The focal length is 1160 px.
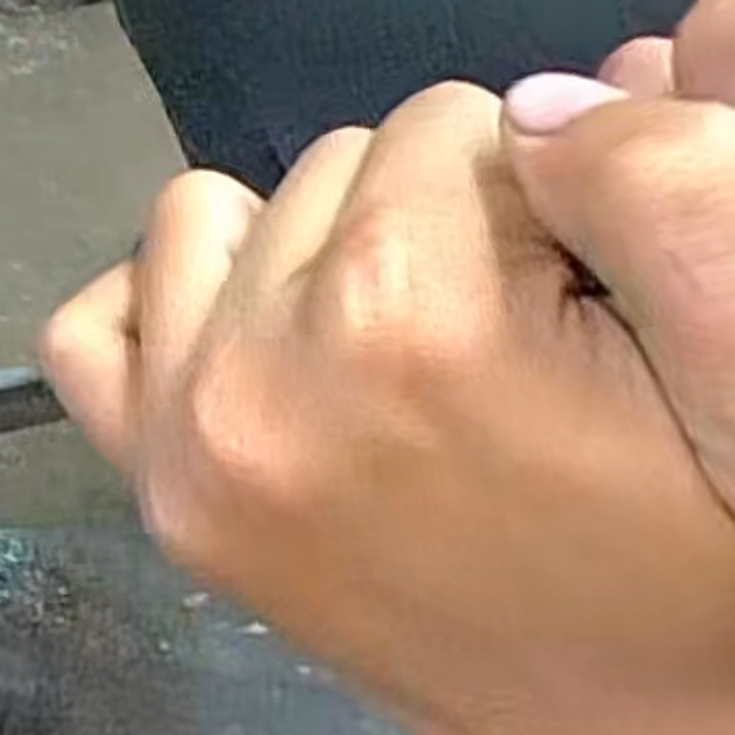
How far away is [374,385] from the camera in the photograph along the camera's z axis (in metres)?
0.14

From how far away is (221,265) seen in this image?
16.6 centimetres

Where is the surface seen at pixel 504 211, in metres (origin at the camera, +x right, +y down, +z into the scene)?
(0.016, -0.019, 0.143)

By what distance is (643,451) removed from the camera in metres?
0.13

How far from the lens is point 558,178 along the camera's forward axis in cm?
13.0

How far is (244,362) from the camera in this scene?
0.14m

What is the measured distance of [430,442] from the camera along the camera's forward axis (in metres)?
0.14

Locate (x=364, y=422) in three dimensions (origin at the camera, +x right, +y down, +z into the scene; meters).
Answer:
(-0.001, 0.006, 0.138)

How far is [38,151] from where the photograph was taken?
835mm

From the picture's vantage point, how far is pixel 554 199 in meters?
0.13

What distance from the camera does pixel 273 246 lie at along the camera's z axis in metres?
0.16
